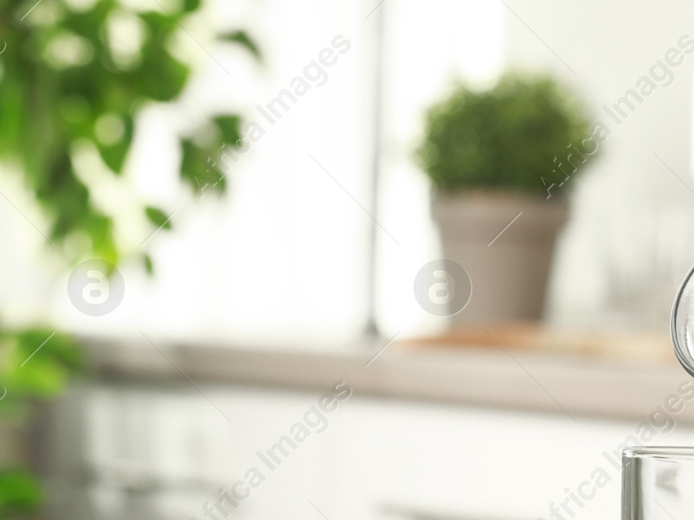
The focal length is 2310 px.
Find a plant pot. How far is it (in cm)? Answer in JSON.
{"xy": [498, 251], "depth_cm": 219.0}
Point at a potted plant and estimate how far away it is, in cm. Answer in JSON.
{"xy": [503, 189], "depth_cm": 217.7}
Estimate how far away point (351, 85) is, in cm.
261.0
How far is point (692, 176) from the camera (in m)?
2.184
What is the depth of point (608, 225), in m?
2.292
